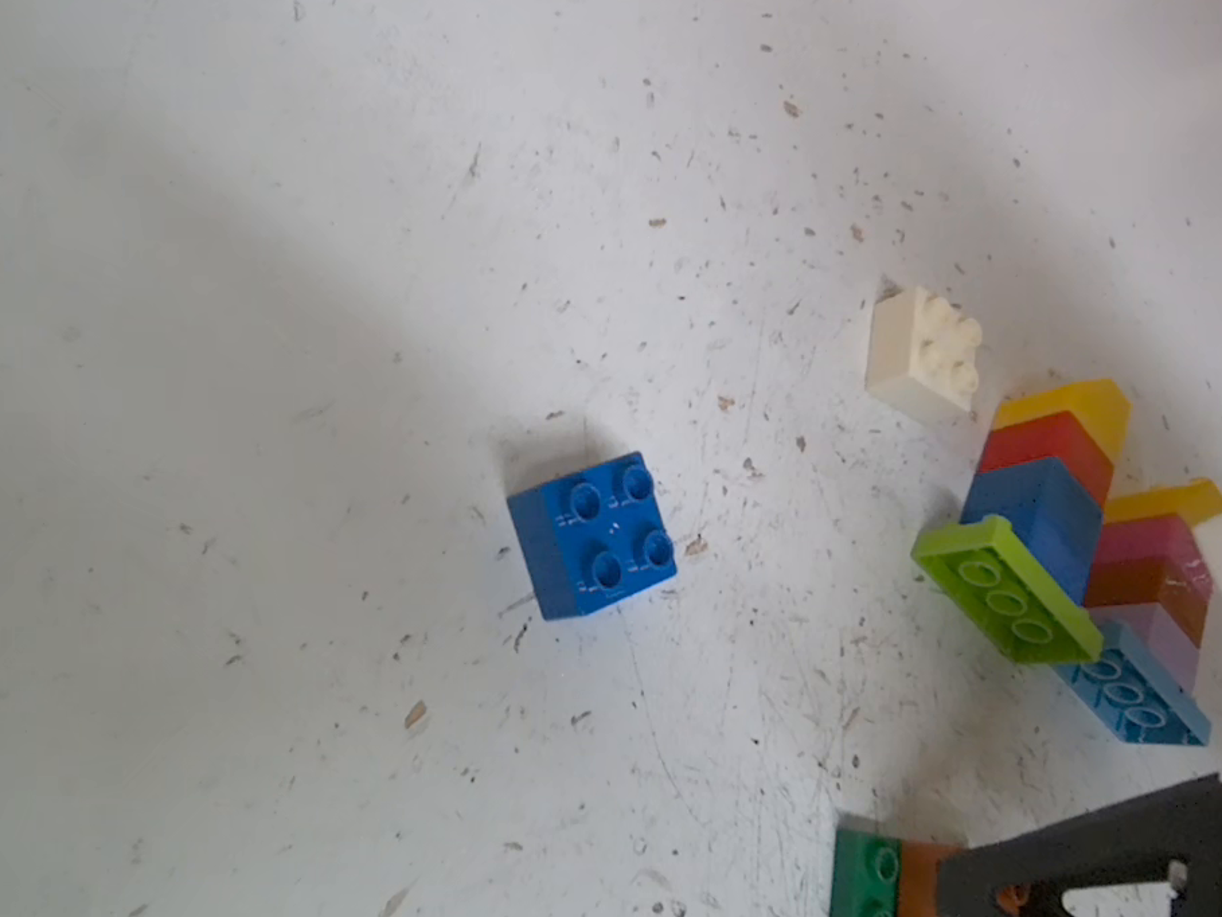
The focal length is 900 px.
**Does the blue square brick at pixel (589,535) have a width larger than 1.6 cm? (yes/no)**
yes

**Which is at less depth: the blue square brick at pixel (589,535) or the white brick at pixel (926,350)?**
The blue square brick is closest.

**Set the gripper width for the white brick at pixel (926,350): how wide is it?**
About 3.8 cm, judging by the image.

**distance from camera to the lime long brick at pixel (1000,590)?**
About 29.9 cm.

